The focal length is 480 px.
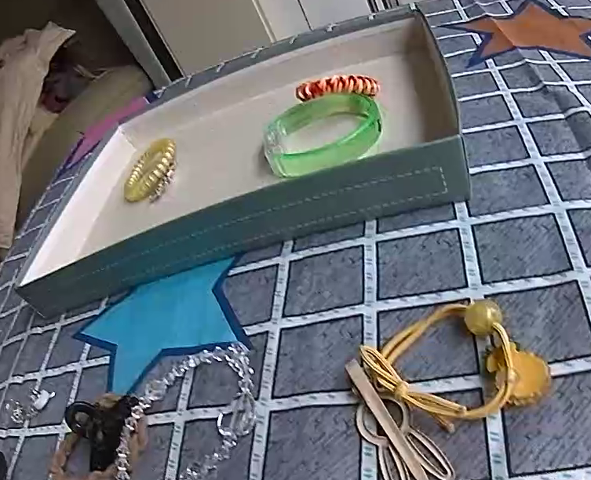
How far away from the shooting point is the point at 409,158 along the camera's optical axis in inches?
8.00

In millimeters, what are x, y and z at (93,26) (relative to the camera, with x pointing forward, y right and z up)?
(1183, -575, 626)

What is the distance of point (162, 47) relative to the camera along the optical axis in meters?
1.155

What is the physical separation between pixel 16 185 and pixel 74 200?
830mm

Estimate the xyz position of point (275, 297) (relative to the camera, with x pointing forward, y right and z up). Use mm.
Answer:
(222, -9, -26)

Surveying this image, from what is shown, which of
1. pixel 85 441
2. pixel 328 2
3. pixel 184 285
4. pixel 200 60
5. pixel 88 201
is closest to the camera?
pixel 85 441

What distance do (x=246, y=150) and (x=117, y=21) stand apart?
1038 millimetres

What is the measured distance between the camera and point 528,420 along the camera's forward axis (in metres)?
0.133

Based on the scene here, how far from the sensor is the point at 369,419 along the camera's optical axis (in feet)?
0.520

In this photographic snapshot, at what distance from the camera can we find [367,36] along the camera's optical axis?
1.198 feet

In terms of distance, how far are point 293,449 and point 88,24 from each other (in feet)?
4.500

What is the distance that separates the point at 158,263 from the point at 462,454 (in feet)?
0.624

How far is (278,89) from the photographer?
0.401m

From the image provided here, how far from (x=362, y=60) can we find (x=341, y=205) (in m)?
0.205

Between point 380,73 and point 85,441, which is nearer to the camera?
point 85,441

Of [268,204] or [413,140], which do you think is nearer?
[268,204]

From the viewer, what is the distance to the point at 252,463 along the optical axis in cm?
16.5

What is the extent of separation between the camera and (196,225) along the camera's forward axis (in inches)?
9.46

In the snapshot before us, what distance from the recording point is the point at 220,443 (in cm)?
17.8

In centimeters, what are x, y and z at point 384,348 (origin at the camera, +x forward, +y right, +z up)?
(17.3, 3.3, -4.0)

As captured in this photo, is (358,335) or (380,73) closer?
(358,335)

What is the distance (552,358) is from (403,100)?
0.689ft

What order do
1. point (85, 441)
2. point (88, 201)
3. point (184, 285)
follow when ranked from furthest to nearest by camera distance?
point (88, 201) > point (184, 285) > point (85, 441)
